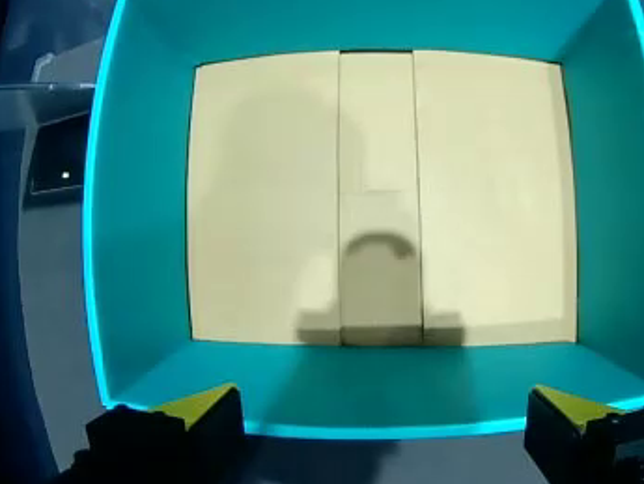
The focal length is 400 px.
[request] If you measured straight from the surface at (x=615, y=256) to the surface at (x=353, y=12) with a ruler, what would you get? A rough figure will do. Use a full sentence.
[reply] The surface at (x=353, y=12) lies at a distance from the surface at (x=615, y=256) of about 28 cm.
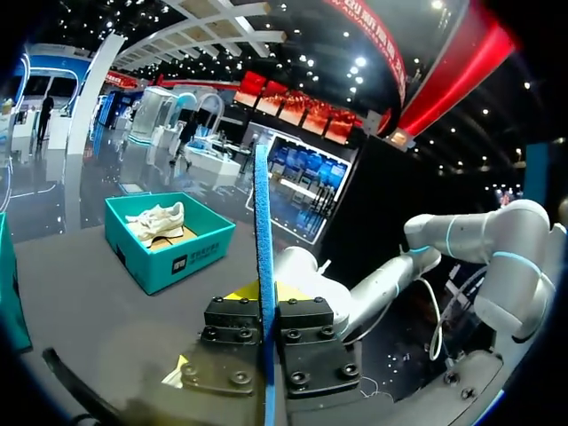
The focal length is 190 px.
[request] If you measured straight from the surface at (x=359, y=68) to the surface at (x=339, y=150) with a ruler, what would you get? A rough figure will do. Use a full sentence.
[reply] The surface at (x=339, y=150) lies at a distance from the surface at (x=359, y=68) of about 288 cm.
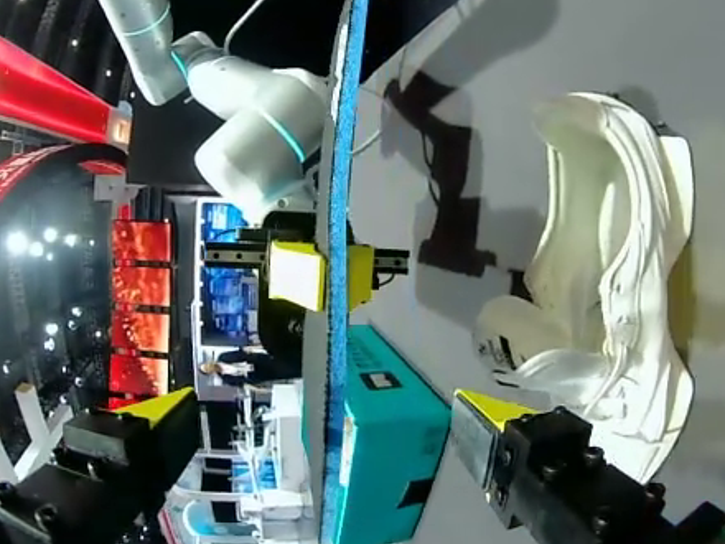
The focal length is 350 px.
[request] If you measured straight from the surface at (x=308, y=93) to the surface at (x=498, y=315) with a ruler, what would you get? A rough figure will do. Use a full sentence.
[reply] The surface at (x=498, y=315) lies at a distance from the surface at (x=308, y=93) of about 30 cm.
